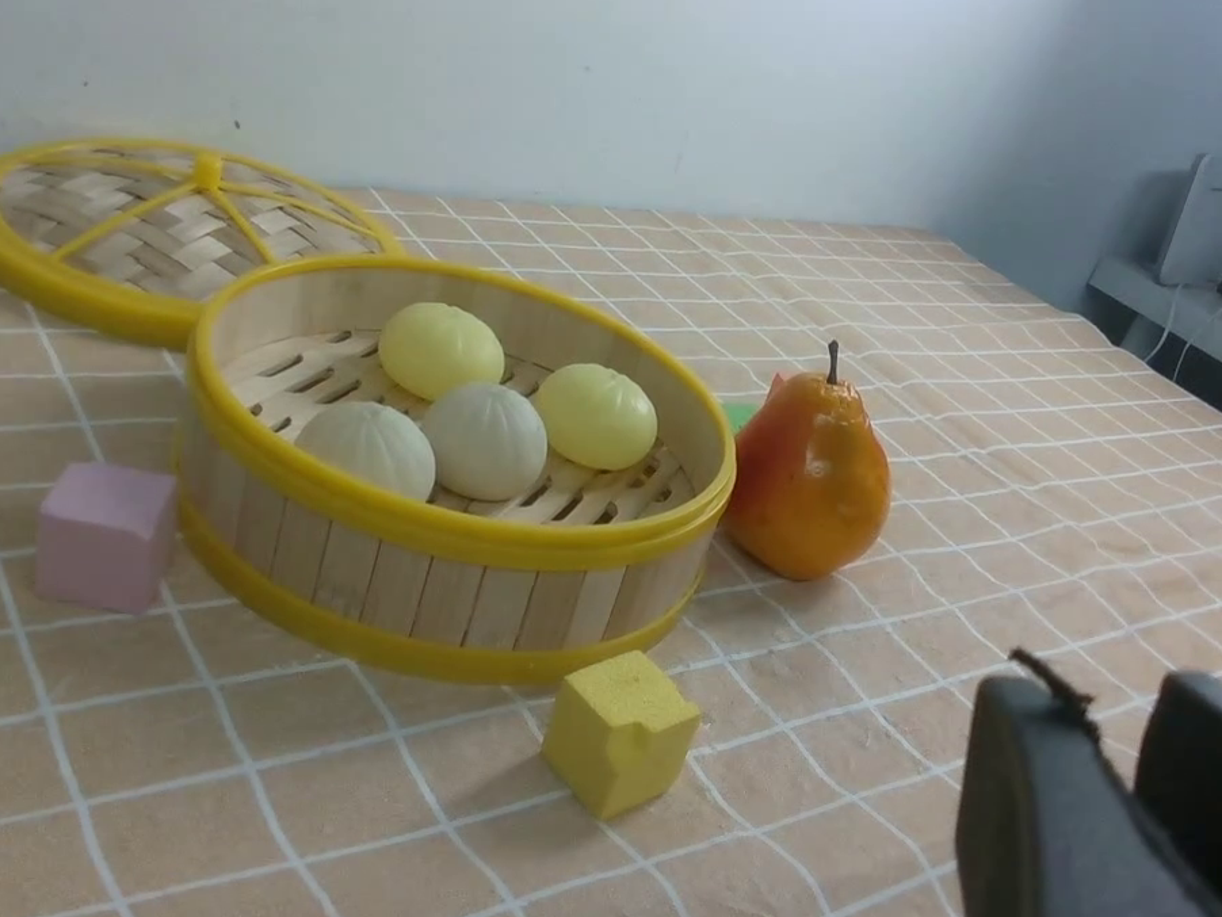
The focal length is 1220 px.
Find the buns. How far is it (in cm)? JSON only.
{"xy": [484, 442], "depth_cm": 47.2}
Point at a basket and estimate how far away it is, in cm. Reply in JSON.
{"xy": [459, 539], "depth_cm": 40.7}
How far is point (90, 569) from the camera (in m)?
0.404
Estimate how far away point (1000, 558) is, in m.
0.627
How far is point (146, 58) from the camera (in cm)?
69.5
